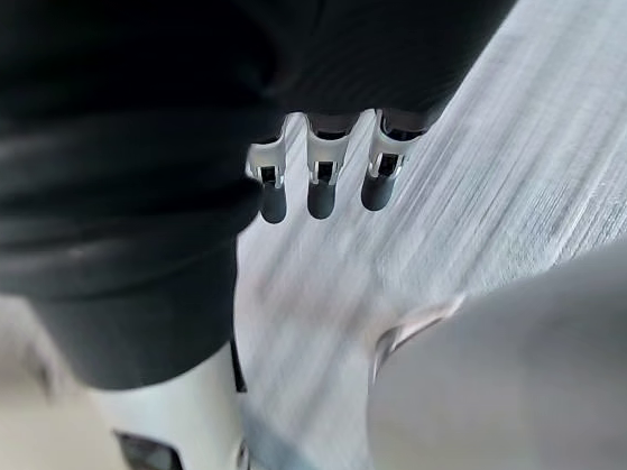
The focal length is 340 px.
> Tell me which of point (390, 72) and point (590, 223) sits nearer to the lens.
Point (390, 72)
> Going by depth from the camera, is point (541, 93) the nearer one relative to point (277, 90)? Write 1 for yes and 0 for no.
0
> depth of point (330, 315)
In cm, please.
Approximately 58.7 centimetres
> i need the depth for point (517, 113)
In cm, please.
Approximately 57.4 centimetres
